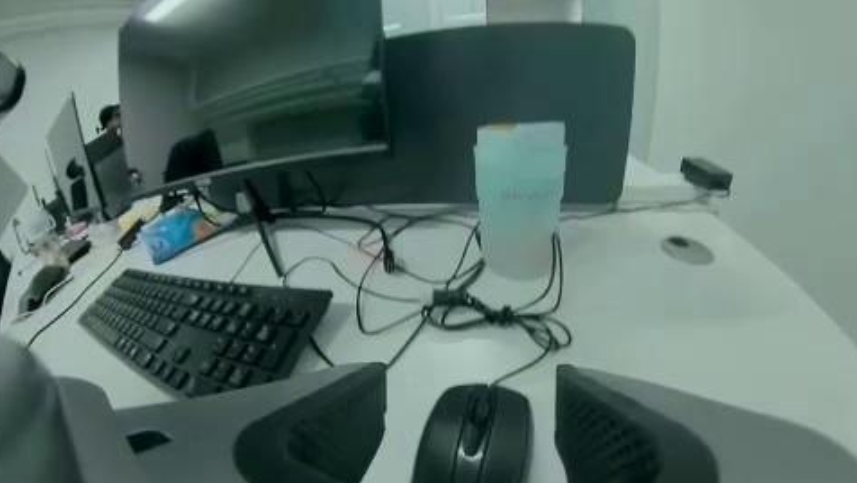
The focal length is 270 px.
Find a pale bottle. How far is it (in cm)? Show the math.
Position in the image: (517, 200)
Opposite edges: (480, 203), (563, 199)
Span in pixels = √((563 - 480)² + (203 - 199)²) = 83 px
Actual span ≈ 7.1 cm
Distance = focal length · actual span / span in pixels = 270 · 7.1 / 83 = 23.1 cm
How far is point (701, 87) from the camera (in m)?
1.129
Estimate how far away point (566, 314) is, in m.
0.221
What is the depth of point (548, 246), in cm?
24.9
